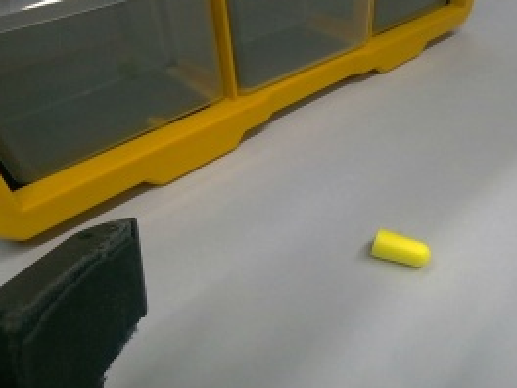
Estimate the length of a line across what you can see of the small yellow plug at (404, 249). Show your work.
Physical size: about 2.5 cm
Edges: (373, 241), (430, 257)
Size in pixels = sqrt((430 - 373)^2 + (257 - 241)^2) = 59 px
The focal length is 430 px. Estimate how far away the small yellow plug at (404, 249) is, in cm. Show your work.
Depth = focal length * physical size / size in pixels = 430 * 2.5 / 59 = 18.2 cm
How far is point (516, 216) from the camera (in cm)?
21.5
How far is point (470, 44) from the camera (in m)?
0.369
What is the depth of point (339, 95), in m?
0.303
